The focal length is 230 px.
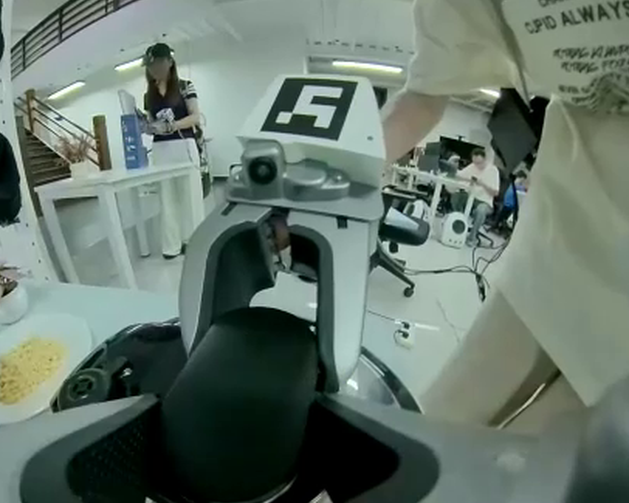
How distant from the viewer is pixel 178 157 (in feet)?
4.65

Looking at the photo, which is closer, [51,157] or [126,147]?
[126,147]

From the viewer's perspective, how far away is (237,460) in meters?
0.06

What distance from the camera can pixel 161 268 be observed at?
1.51 m

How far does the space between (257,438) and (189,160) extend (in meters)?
1.77

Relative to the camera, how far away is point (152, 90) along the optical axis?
1.18 meters

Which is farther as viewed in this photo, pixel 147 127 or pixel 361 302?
pixel 147 127

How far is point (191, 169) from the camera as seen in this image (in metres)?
1.38

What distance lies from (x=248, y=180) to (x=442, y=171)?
384.7 cm

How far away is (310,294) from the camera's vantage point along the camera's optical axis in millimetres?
1534

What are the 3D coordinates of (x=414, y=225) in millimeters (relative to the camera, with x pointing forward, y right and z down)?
(1548, 639, -171)

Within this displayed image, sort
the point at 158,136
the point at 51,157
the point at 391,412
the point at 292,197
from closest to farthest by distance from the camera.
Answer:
the point at 391,412 < the point at 292,197 < the point at 158,136 < the point at 51,157

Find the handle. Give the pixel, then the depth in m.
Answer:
[240, 400], 0.076 m

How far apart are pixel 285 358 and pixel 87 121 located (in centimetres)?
563.7

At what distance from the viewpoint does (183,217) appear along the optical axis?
1647 mm

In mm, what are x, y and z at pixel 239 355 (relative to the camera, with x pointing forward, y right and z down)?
(94, -32, 47)

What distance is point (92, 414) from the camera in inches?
1.78

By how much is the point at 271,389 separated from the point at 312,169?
0.12 metres
